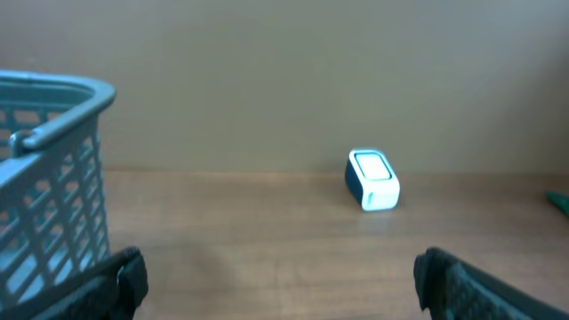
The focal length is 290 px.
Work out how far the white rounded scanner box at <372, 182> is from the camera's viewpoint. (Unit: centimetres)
Maybe 60.1cm.
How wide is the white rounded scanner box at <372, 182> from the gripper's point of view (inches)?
Around 4.0in, I'd say.
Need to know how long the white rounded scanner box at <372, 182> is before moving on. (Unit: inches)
I'd say 5.9in.
